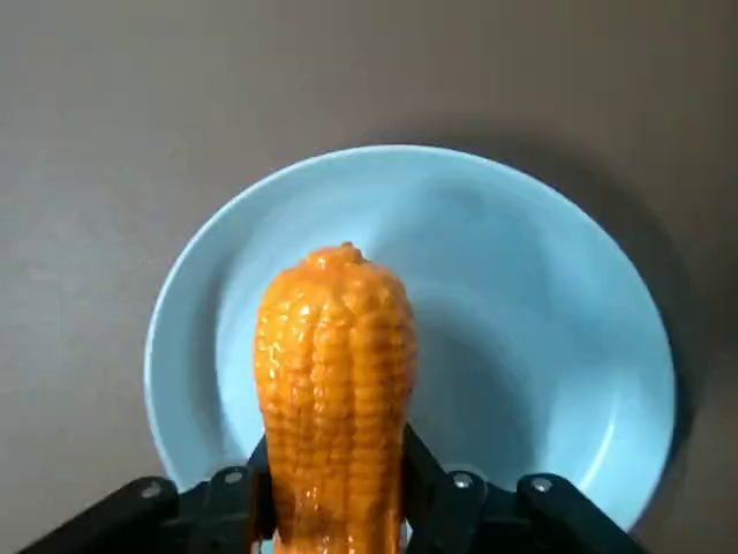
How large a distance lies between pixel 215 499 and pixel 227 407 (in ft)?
0.292

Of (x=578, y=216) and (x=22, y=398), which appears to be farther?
(x=22, y=398)

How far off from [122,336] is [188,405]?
4.0 cm

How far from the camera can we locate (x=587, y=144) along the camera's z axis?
145 millimetres

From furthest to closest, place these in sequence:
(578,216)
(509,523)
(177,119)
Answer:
(177,119)
(578,216)
(509,523)

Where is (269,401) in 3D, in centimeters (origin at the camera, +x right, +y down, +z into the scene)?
(-2.6, 3.1, 11.5)

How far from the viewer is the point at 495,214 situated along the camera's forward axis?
0.481 feet

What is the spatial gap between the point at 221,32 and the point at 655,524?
9.59 inches

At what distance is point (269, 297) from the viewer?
0.388 ft

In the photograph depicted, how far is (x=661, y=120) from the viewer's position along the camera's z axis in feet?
0.461

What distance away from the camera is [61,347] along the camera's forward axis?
187 millimetres

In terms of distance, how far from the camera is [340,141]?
6.05 inches

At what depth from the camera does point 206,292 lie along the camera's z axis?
16.8 centimetres

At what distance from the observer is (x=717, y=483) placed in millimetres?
168

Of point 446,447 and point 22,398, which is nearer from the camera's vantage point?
point 446,447

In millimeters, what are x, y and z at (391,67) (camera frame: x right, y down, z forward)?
(7, -69, 146)

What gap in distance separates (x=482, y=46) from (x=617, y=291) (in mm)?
90

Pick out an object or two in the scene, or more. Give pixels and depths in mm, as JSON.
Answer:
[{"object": "orange corn", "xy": [332, 382], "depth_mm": 107}, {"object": "plate", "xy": [531, 347], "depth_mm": 162}]
